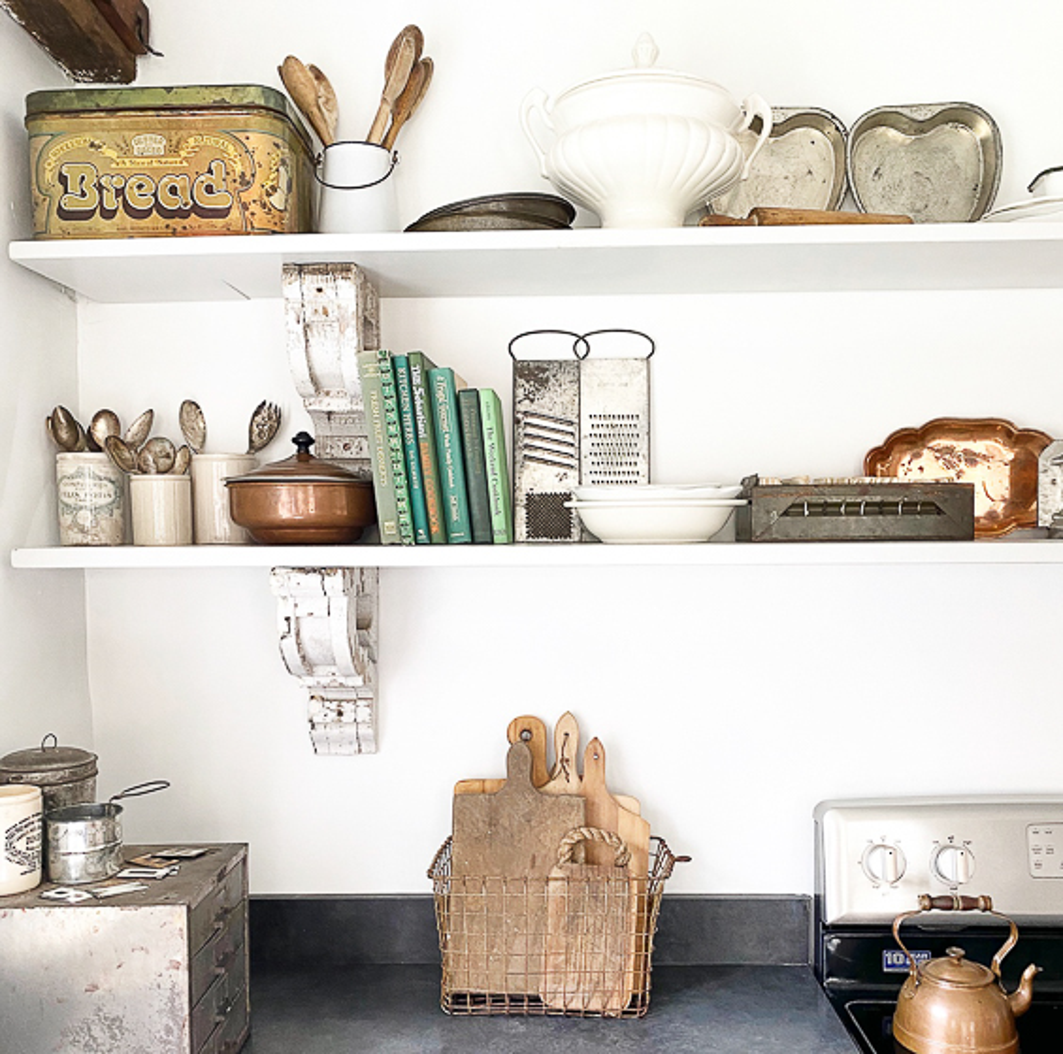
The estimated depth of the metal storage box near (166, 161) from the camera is one hundred ninety-six centimetres.
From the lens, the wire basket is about two hundred two centimetres away.
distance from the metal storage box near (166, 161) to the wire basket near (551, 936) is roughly one hundred six centimetres
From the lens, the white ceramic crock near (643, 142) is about one hundred eighty-nine centimetres away.
